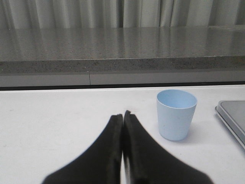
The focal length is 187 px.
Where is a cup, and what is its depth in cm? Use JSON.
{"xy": [176, 114], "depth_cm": 33.5}
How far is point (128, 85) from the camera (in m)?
0.598
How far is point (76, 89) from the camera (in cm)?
59.0
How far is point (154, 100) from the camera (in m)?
0.516
